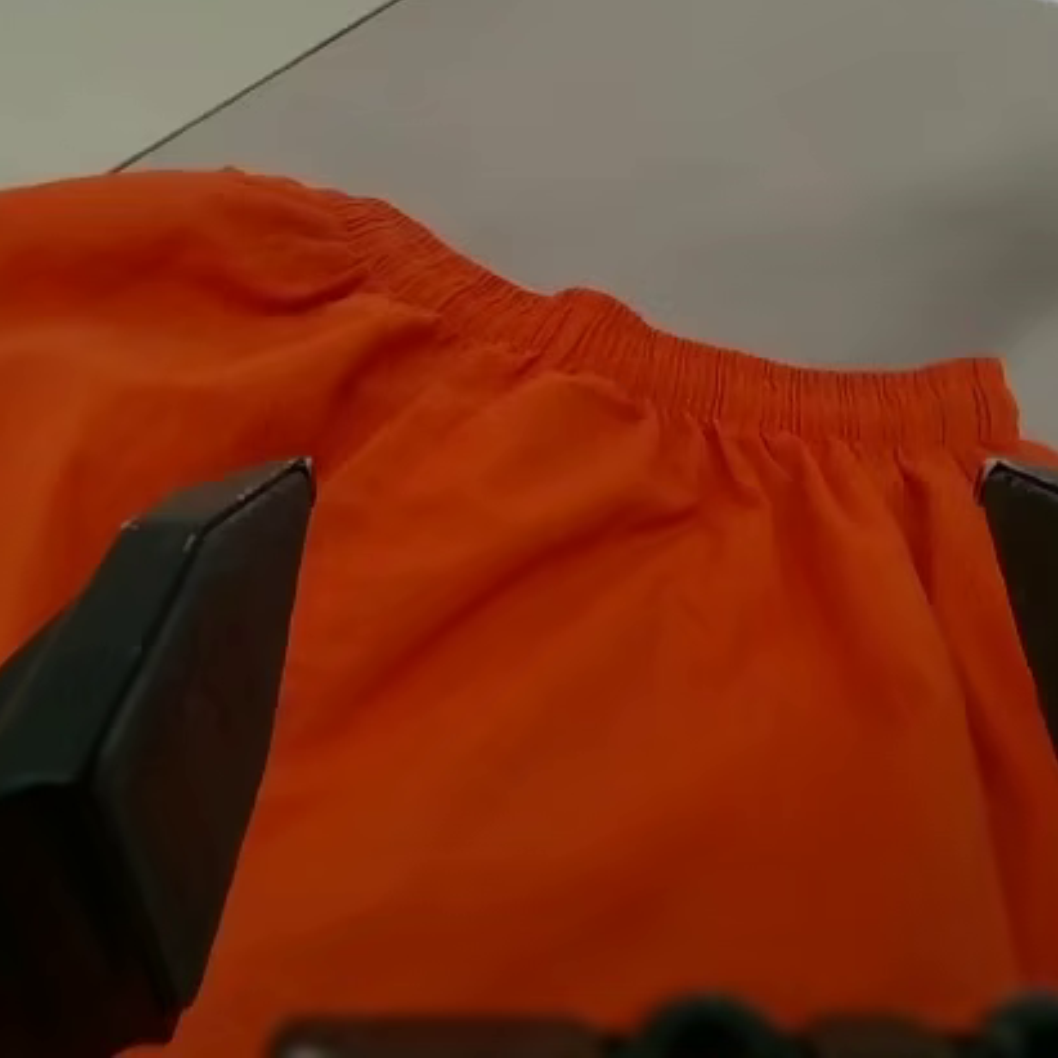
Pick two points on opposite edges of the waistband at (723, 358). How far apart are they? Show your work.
Real span ≈ 19.3 cm
Edge pixels: (360, 265), (1019, 434)
Span in the image = √((1019 − 360)² + (434 − 265)²) = 680 px
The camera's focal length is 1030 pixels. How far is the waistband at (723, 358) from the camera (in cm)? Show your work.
Depth = focal length × real span ÷ span in the image = 1030 × 19.3 ÷ 680 = 29.2 cm
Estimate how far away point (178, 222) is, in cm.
29.2
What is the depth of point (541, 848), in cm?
18.0
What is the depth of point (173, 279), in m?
0.29
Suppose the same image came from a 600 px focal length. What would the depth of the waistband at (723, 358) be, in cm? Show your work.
Depth = focal length × real span ÷ span in the image = 600 × 19.3 ÷ 680 = 17.0 cm
